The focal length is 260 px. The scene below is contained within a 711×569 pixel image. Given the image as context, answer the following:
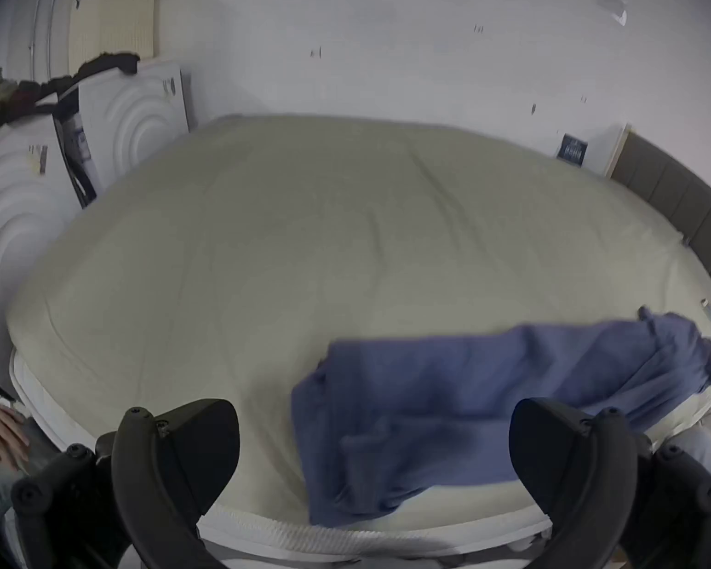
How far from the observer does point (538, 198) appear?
543mm

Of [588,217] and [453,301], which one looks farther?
[588,217]

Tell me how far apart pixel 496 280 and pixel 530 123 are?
1079 mm

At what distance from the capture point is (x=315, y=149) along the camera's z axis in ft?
2.137

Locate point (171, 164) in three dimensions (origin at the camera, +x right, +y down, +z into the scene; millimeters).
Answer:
(-569, -358, 619)

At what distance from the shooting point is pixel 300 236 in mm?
377

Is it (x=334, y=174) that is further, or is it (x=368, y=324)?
(x=334, y=174)

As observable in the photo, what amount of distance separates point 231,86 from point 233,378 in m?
1.278

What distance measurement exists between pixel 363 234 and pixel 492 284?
20.0 centimetres

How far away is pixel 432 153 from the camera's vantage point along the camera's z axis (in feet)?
2.284

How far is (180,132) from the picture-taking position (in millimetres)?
847

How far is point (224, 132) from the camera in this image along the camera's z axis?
2.758ft

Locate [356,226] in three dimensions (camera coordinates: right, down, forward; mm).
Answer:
(1, -91, 399)

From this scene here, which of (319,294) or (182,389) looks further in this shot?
(319,294)

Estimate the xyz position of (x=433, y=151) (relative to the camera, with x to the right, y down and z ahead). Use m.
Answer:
(0.235, -0.410, 0.711)

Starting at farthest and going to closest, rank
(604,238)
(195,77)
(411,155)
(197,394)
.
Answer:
(195,77) → (411,155) → (604,238) → (197,394)

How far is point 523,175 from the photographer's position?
2.155ft

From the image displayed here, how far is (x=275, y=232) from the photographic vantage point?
0.383 meters

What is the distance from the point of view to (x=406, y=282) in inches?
12.64

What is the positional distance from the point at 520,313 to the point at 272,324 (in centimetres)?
30.1

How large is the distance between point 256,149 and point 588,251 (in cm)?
88.4

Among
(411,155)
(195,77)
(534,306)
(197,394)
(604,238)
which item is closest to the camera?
(197,394)

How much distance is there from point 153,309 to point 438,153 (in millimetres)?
791
